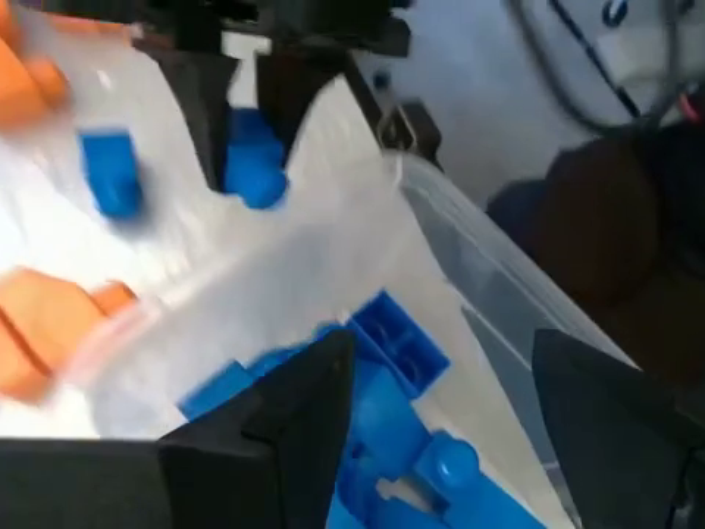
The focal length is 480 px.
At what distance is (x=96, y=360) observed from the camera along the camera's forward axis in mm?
306

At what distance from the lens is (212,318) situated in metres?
0.333

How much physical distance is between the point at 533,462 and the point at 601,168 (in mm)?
543

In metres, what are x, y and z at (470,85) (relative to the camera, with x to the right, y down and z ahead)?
(0.436, -0.655, 1.718)

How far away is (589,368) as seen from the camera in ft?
0.259

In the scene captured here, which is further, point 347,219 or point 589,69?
point 589,69

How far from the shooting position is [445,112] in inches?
64.19

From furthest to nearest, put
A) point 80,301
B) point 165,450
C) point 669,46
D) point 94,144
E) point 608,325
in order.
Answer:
point 669,46
point 608,325
point 94,144
point 80,301
point 165,450

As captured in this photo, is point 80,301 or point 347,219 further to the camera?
point 347,219

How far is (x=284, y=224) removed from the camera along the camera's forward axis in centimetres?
37.5

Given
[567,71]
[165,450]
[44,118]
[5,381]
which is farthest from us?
[567,71]

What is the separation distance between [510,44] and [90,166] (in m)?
1.934

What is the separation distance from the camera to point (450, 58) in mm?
1757

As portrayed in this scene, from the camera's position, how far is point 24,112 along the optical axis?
355 millimetres

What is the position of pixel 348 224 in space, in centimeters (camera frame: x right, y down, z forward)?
(-0.2, -3.3, 38.8)

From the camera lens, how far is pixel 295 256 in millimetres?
366

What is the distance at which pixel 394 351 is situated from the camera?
0.951 ft

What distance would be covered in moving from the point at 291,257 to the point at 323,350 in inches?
10.89

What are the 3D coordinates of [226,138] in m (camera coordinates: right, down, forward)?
(-0.062, -0.063, 0.243)

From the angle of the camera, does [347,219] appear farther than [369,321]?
Yes

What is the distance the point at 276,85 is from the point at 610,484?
242mm

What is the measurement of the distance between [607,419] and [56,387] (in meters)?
0.315

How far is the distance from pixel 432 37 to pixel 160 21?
1.805 metres
